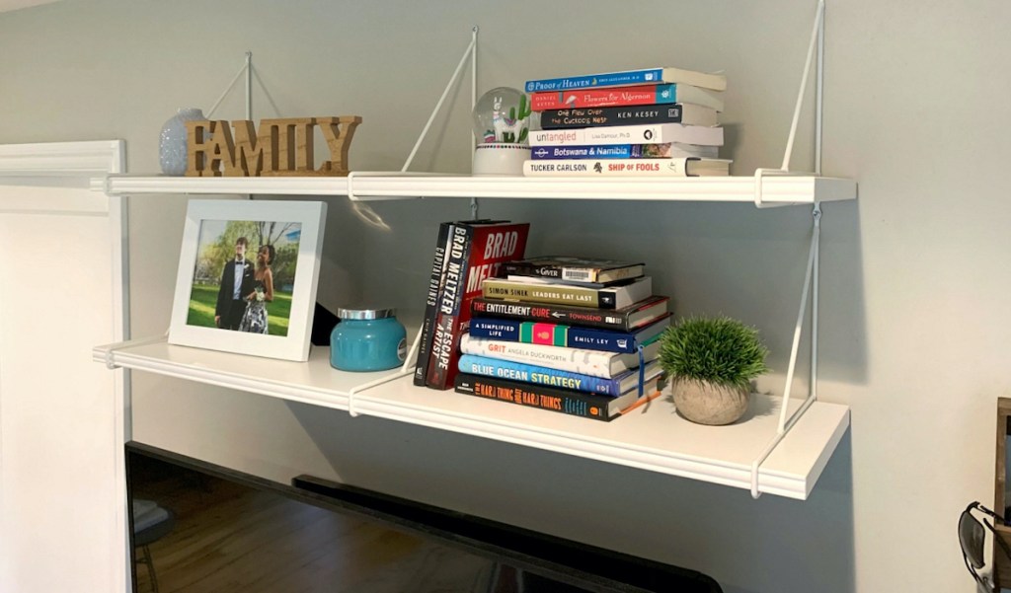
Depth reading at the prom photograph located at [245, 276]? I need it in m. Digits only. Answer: 2.04
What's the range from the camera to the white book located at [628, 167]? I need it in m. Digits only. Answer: 1.63
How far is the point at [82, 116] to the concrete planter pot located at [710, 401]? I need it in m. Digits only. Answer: 1.51
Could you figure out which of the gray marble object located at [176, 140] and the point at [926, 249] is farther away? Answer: gray marble object located at [176, 140]
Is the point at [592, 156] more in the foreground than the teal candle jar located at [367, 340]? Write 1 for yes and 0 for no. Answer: 1
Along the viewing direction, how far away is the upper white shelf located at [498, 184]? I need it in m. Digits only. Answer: 1.66
